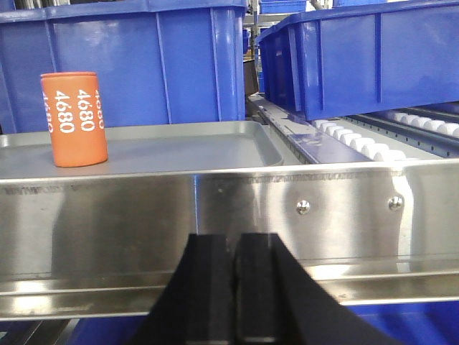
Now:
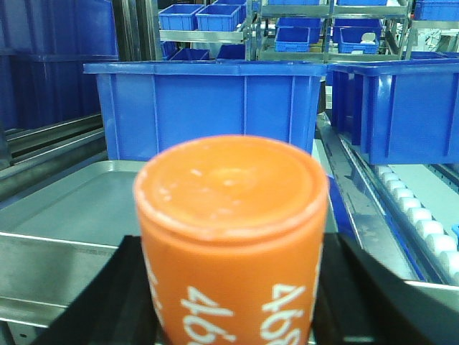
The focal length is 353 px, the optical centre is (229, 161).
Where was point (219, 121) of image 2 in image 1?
[133, 72]
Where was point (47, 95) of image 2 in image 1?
out of view
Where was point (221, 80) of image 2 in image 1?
[130, 22]
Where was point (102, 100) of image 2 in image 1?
out of view
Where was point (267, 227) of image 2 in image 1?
moved
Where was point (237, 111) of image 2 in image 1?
[154, 59]
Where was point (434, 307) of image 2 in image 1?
on the gripper
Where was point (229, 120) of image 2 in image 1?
[146, 70]
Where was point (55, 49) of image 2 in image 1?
out of view
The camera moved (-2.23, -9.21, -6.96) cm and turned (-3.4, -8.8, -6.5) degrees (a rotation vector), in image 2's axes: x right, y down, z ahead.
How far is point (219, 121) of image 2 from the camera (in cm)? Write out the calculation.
Same point in image 1: (133, 72)
Lens distortion: small
With the camera's turn undone = (133, 72) rotated by (3.4, 8.8, 6.5) degrees = (200, 45)
Parallax in y = 45 - 121 = -76 px
Pixels from centre = 45 - 161 = -116 px
Depth = (focal length × move down - pixels from centre × move ahead) / parallax = (353 × (-9.21) - (-116) × (-6.96)) / (-76) = (-3251.13 - 807.36) / (-76) = -4058.49 / (-76) = 53.4 cm
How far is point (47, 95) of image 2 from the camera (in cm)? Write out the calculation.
Same point in image 1: out of view, so can't triangulate
Depth by eye ≈ 85.5 cm
